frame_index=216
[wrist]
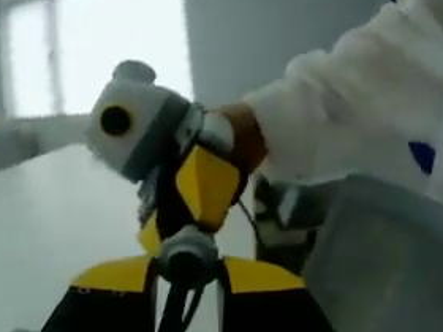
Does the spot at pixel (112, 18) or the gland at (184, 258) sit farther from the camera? The spot at pixel (112, 18).
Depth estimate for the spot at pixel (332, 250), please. Approximately 0.30 meters.
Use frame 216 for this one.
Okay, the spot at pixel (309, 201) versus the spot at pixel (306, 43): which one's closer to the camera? The spot at pixel (309, 201).
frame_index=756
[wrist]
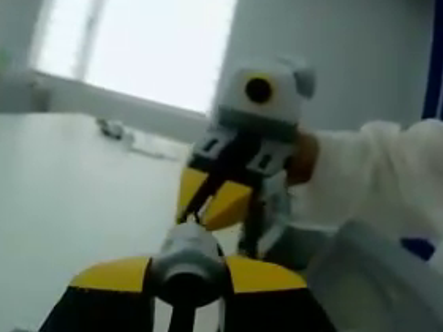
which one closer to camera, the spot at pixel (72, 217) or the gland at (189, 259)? The gland at (189, 259).
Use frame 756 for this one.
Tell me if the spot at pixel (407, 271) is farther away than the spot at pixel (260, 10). No.
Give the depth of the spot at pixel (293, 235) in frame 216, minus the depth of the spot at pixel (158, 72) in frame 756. -0.87 meters.
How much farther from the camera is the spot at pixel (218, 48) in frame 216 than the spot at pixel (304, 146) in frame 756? 1.96 meters.
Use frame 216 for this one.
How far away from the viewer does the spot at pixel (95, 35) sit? Approximately 2.33 meters.
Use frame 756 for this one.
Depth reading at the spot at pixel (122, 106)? Approximately 2.51 meters.
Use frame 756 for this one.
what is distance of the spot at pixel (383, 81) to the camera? Approximately 2.27 meters.
